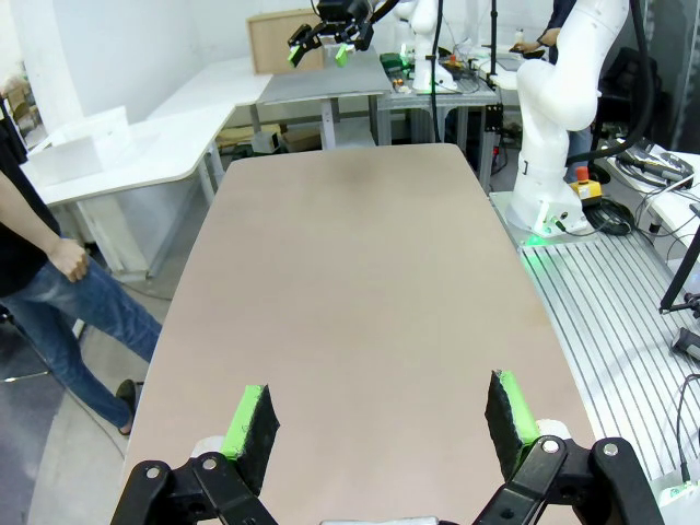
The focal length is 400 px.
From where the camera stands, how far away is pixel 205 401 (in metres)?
0.488

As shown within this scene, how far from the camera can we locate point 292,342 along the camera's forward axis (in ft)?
1.828

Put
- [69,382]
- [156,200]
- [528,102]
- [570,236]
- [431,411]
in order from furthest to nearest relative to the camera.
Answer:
[156,200] → [69,382] → [570,236] → [528,102] → [431,411]

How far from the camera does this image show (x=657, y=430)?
508 millimetres

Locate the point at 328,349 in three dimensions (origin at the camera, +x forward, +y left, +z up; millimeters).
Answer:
(544, 34, -109)

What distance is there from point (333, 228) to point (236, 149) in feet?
8.888

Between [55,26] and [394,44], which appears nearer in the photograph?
[55,26]

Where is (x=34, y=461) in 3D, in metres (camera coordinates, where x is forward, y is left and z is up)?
(1.242, 1.472, -0.879)

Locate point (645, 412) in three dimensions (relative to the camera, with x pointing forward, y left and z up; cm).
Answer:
(53.9, -52.4, -25.4)

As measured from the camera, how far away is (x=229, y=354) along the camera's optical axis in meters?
0.546

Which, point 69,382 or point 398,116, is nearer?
point 69,382

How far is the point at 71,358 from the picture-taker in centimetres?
112.1

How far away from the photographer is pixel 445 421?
17.71 inches

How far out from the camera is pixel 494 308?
1.893 feet

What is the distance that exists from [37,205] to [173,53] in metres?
2.174

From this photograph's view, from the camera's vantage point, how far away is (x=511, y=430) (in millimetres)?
102

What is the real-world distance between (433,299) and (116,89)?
2.080 m

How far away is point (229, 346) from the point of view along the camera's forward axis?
0.558 metres

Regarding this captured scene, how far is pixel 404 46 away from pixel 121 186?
2.002 metres

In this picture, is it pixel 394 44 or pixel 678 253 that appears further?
pixel 394 44

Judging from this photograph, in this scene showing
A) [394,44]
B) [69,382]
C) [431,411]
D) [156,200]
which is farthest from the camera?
[394,44]

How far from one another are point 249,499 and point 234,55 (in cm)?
364.6

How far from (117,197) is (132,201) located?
0.145 meters
